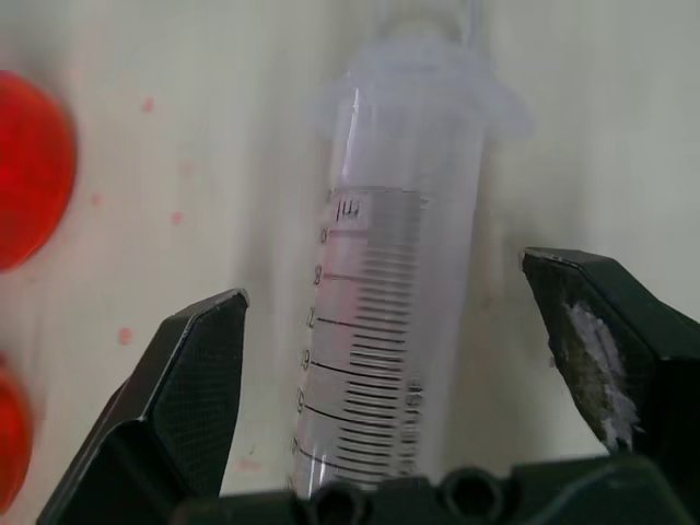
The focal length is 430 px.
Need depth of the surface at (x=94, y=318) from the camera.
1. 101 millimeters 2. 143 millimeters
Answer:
2. 143 millimeters
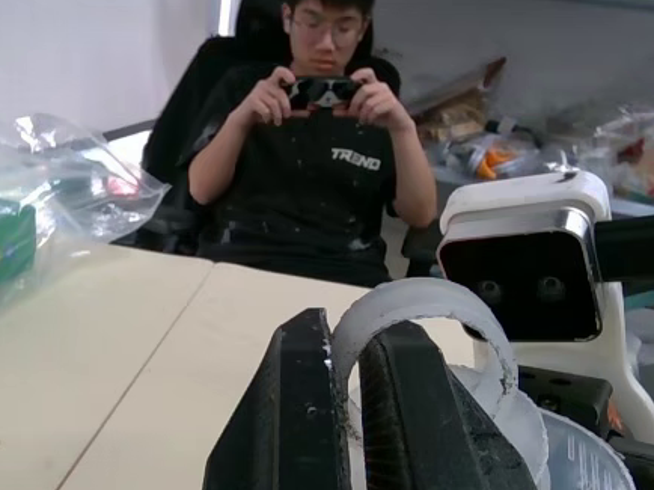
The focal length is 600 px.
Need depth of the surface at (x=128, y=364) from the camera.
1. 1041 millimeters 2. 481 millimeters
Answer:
2. 481 millimeters
